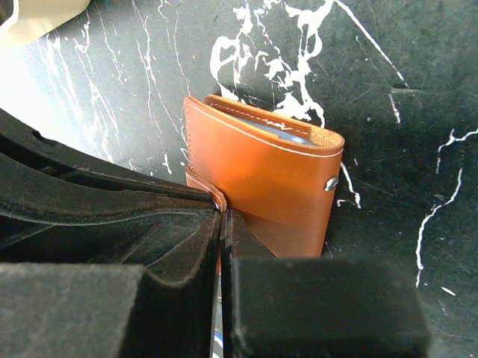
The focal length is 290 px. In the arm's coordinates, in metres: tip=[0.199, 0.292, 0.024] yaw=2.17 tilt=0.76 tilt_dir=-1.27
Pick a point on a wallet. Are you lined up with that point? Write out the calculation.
Wallet: pixel (266, 164)
Spot straight below the gripper: (248, 196)
Gap right in the picture ≈ 0.021 m
Gap up in the picture ≈ 0.040 m
Picture right, in the arm's axes = (cos(yaw), sin(yaw)) = (cos(2.17), sin(2.17)) = (-0.564, 0.826)
Picture up, in the arm's axes = (-sin(yaw), cos(yaw)) = (-0.826, -0.564)
Move = gap right × picture right + gap up × picture up = 0.021 × (-0.564, 0.826) + 0.040 × (-0.826, -0.564) = (-0.045, -0.005) m
Goal = tip + move = (0.199, 0.292) + (-0.045, -0.005) = (0.154, 0.287) m
Distance to move = √((-0.045)² + (-0.005)²) = 0.045 m
Lined up (within 0.02 m)? 0.045 ≥ 0.02, so no
